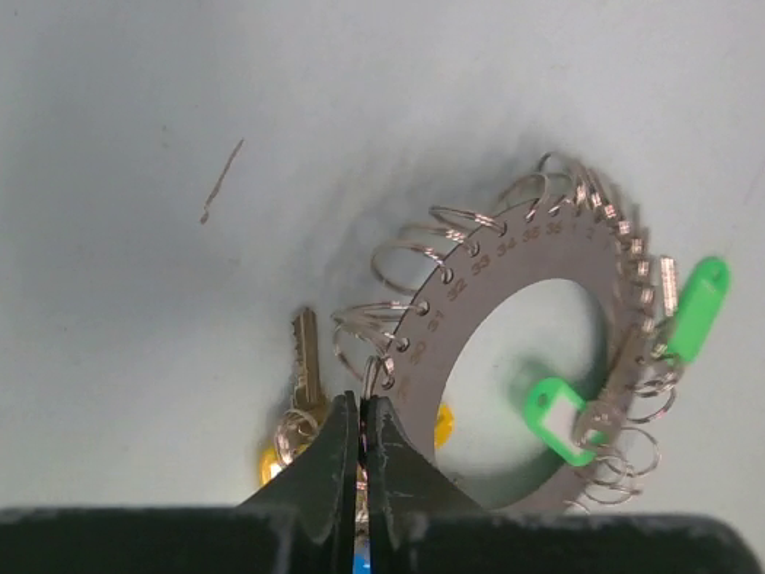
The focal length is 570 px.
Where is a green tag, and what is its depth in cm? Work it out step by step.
Pixel: (703, 295)
Endpoints: (675, 353), (720, 259)
Apparent span = √((720 - 675)² + (353 - 259)²) = 104 px
Actual span ≈ 4.5 cm
Depth = focal length · actual span / apparent span = 570 · 4.5 / 104 = 24.7 cm
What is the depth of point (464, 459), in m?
0.218
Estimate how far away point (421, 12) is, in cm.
16.6
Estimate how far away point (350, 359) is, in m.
0.187
